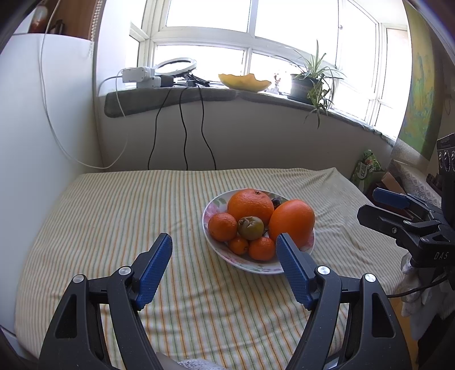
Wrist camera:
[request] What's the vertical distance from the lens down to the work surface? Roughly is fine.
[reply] It's 21 cm up.
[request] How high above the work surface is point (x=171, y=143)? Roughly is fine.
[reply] It's 2 cm up.
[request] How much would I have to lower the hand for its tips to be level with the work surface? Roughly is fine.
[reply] I'd estimate 11 cm.
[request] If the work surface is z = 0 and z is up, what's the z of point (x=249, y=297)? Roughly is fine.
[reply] It's 0 cm up.
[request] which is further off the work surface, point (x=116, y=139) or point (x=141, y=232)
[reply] It's point (x=116, y=139).
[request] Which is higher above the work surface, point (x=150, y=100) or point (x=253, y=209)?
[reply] Point (x=150, y=100) is higher.
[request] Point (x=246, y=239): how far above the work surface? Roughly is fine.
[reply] Its height is 4 cm.
